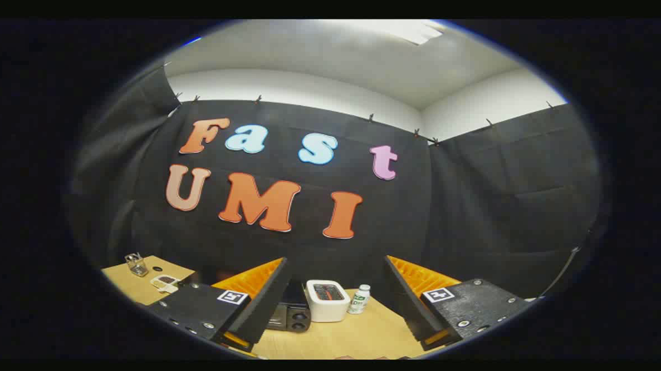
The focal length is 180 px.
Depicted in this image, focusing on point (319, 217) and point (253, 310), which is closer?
point (253, 310)

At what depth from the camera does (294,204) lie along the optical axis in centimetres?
78.8

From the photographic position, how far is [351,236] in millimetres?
822

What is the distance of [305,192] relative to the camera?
0.811 m

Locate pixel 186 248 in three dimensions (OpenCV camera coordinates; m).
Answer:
(-0.706, 0.333, 0.624)

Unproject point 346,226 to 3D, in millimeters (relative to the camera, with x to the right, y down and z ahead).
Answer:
(72, 216, 825)

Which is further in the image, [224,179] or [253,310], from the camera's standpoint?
[224,179]

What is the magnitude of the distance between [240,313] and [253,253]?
0.768 metres

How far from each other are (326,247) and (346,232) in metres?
0.127

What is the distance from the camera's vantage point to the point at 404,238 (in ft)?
2.931

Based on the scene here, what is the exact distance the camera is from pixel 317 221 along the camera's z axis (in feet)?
2.618

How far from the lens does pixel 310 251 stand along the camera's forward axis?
765 millimetres

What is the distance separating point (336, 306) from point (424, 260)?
75.8 centimetres

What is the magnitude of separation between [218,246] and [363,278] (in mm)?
724

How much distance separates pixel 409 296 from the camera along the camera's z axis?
76 mm

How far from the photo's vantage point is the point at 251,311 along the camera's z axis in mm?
61
